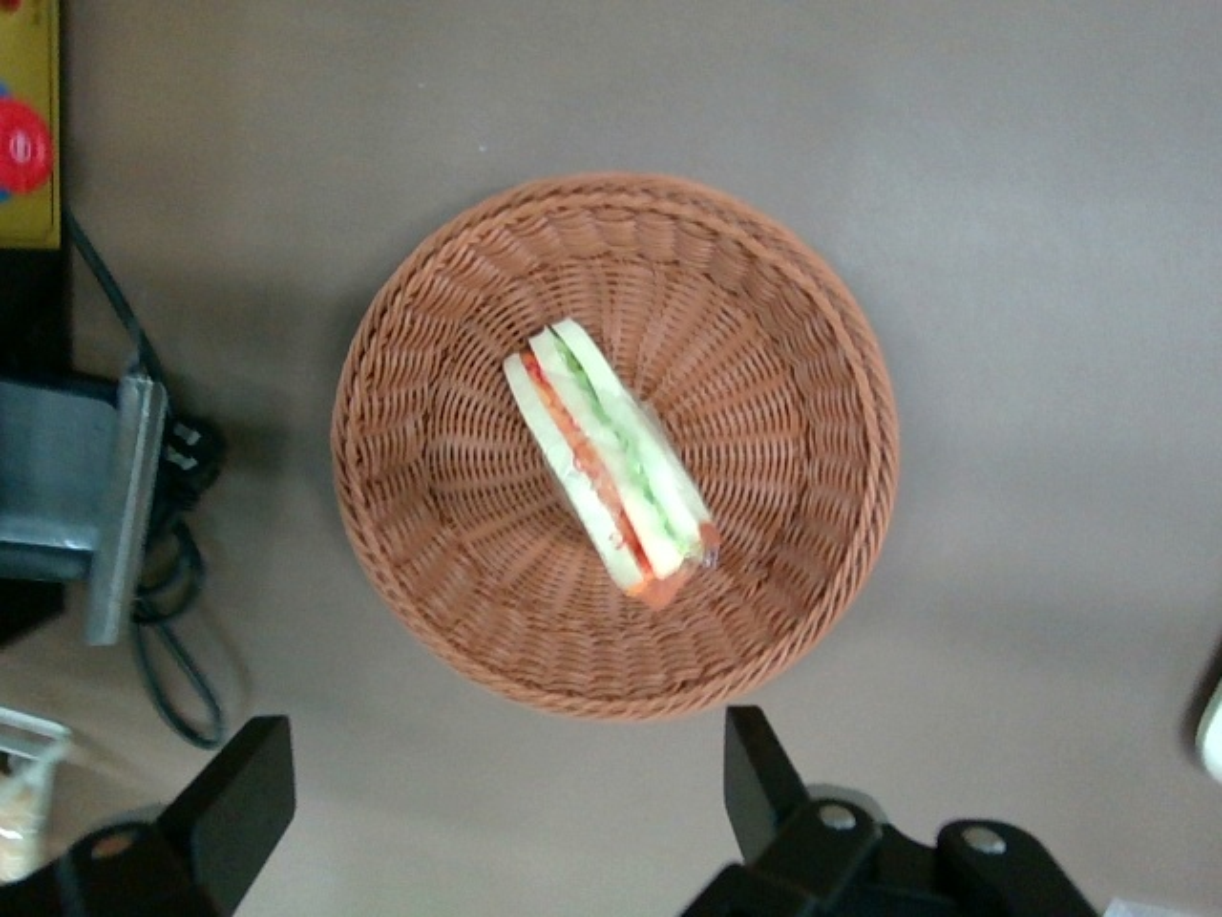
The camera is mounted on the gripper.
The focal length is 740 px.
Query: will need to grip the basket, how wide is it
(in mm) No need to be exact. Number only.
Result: 291
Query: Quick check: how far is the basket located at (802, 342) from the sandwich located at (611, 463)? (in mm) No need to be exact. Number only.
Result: 127
